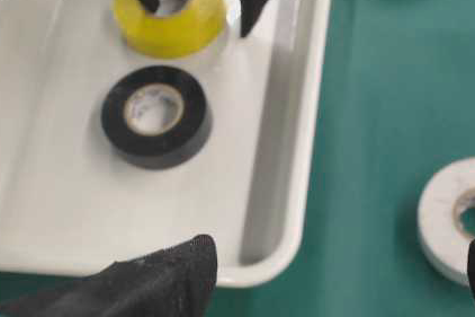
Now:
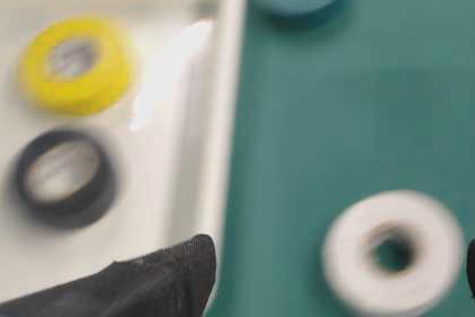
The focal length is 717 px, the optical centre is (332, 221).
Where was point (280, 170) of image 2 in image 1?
[370, 127]
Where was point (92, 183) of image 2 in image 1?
[181, 126]
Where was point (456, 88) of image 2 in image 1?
out of view
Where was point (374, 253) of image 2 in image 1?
[464, 217]
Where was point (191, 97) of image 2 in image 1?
[283, 46]
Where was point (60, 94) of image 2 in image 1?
[153, 33]
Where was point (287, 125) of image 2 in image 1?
[379, 81]
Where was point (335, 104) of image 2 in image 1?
[429, 63]
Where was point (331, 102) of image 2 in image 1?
[425, 60]
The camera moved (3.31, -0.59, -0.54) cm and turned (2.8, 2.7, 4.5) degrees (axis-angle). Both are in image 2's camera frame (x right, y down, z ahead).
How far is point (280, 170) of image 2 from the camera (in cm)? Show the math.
Same point in image 1: (370, 127)
Lens distortion: small
Corrected for the turn = (370, 127) rotated by (-2.8, -2.7, -4.5) degrees = (330, 161)
Parallax in x = 330 − 280 = 50 px
Pixels from centre = 330 − 332 = -2 px
Depth = (focal length × move right − pixels from centre × move ahead) ÷ parallax = (717 × 3.31 − (-2) × (-0.54)) ÷ 50 = (2373.27 − 1.08) ÷ 50 = 2372.19 ÷ 50 = 47.4 cm
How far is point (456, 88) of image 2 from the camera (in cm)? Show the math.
Same point in image 1: out of view, so can't triangulate
Depth ≈ 50.6 cm
